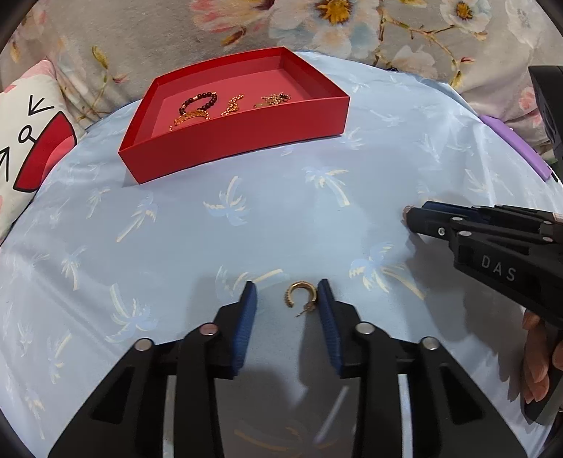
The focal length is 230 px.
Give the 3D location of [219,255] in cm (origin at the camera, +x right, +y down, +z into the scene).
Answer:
(-4.2, 1.8, 14.8)

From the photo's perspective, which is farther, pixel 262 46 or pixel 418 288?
pixel 262 46

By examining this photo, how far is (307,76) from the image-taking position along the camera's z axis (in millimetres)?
269

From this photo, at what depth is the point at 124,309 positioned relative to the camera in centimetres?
12.0

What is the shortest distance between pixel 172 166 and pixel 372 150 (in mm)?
213

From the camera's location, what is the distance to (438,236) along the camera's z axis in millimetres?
123

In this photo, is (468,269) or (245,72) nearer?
(468,269)

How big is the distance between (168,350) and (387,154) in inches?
9.85

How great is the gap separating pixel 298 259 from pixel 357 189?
0.281 ft

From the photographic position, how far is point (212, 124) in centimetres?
18.1

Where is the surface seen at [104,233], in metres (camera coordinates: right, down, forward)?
(-0.168, 0.004, 0.165)

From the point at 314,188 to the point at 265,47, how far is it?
360 millimetres

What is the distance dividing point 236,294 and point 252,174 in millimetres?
114

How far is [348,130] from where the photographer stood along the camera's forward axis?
0.246 meters

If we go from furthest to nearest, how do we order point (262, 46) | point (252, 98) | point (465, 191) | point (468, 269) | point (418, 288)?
point (262, 46), point (252, 98), point (465, 191), point (418, 288), point (468, 269)

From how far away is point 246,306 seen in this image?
0.096 m

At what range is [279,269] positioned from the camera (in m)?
0.139

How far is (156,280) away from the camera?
135 mm

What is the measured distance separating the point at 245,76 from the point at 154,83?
16.6 centimetres

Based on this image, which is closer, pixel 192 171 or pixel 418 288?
pixel 418 288

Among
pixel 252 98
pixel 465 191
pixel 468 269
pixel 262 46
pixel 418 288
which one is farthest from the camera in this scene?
pixel 262 46

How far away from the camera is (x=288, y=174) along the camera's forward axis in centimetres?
19.8

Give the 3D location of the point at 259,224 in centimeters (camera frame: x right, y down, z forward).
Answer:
(-1.6, -0.3, 16.3)
